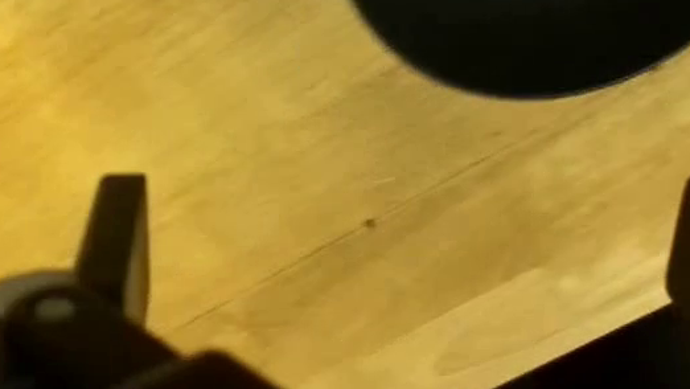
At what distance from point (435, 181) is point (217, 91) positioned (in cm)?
12.3

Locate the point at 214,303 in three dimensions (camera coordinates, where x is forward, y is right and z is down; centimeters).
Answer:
(52.0, -7.1, 5.9)

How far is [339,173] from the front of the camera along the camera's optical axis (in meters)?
0.49

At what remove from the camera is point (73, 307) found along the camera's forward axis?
10.9 cm

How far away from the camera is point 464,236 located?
0.52 meters

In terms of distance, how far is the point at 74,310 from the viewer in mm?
109

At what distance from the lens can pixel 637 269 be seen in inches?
21.79

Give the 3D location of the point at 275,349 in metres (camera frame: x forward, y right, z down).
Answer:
(0.546, -0.040, 0.087)

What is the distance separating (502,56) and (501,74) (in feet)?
0.03

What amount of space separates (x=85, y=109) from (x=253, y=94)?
79 millimetres

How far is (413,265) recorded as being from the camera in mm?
527

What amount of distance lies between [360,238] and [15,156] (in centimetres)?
18.1

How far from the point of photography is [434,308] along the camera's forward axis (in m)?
0.55

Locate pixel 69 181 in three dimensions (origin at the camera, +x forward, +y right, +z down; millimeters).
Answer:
(461, -134, -6)

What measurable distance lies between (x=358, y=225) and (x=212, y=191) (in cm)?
8.0

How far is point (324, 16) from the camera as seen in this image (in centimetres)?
43.6

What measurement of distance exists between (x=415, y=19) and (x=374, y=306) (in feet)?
0.64

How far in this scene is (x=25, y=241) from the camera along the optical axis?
1.561 feet
